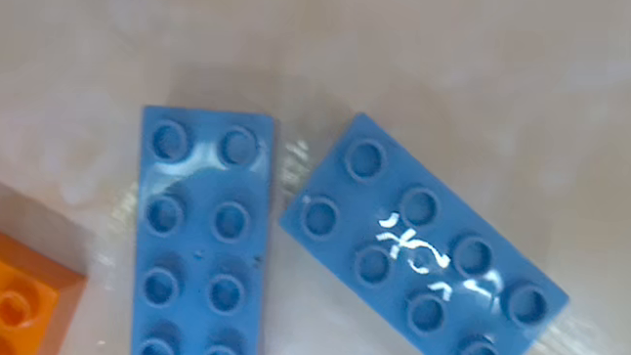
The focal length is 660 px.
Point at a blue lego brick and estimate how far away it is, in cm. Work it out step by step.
Position in the image: (377, 217)
Endpoints: (318, 165), (524, 351)
Apparent span = √((524 - 318)² + (351 - 165)²) = 278 px
Real span ≈ 6.3 cm
Depth = focal length × real span / apparent span = 660 × 6.3 / 278 = 15.0 cm
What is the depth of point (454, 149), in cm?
16.9
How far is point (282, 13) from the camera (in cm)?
17.0
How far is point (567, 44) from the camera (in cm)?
16.4
